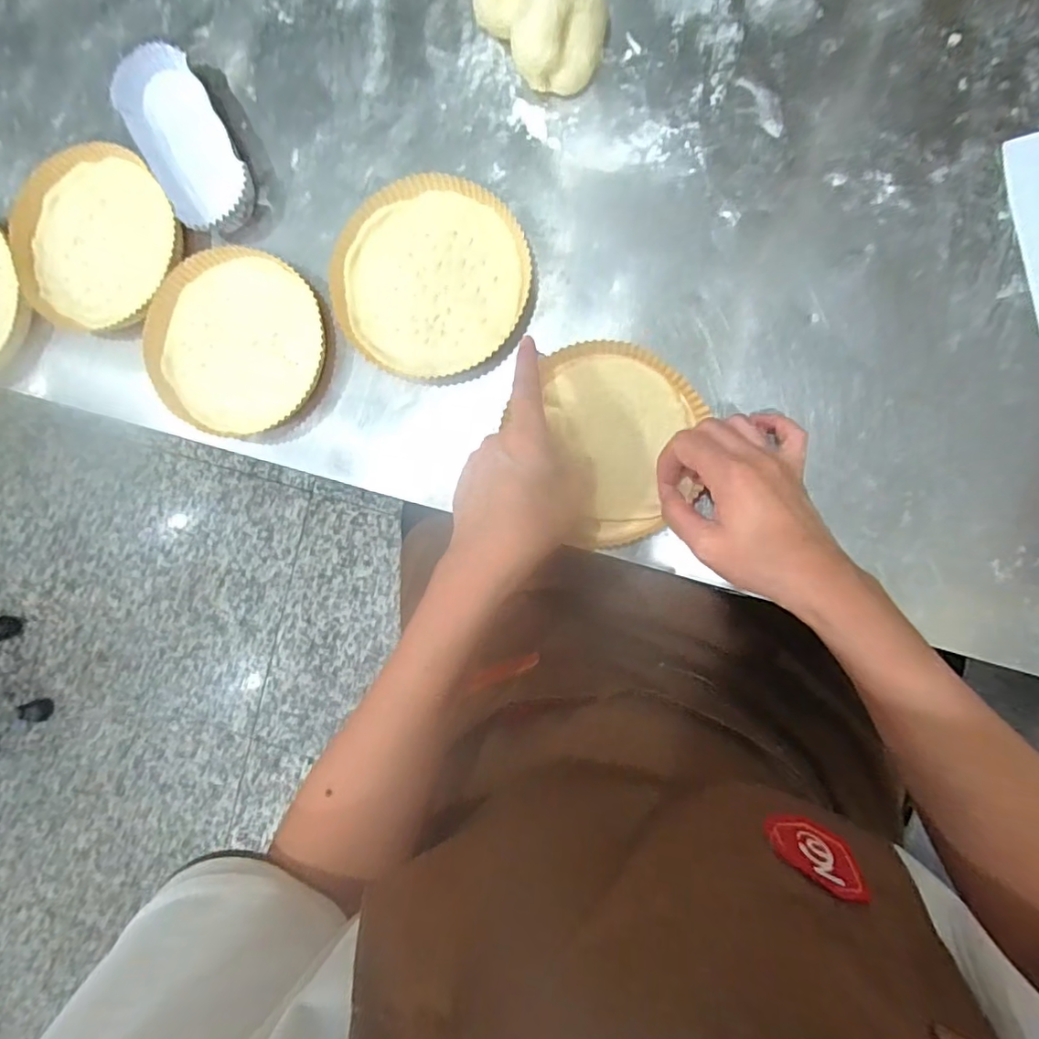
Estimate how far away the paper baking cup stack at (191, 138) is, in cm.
45.6
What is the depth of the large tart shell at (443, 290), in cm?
43.4
